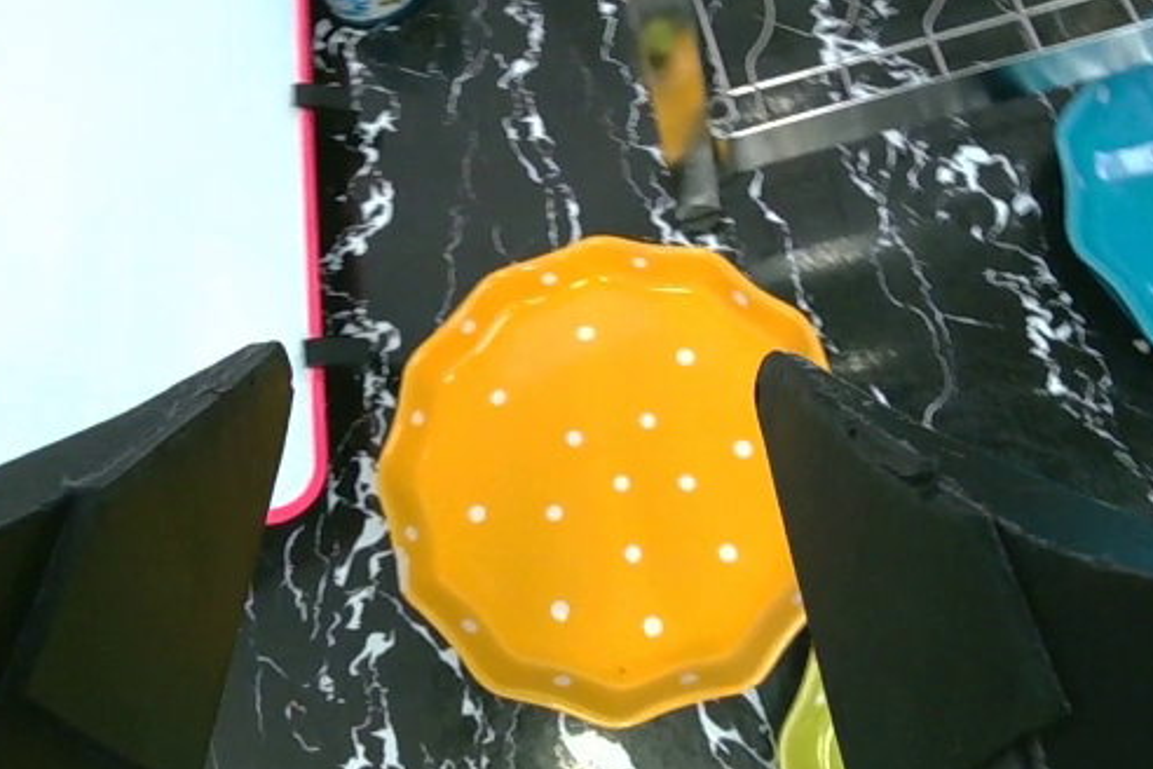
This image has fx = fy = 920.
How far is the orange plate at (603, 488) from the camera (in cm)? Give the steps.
True span ≈ 19.1 cm
Edge pixels: (575, 715), (620, 239)
Span in the image = √((620 − 575)² + (715 − 239)²) = 478 px
Depth = focal length × true span / span in the image = 920 × 19.1 / 478 = 36.8 cm
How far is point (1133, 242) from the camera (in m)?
0.363
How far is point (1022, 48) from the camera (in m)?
0.421
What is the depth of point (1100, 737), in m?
0.064
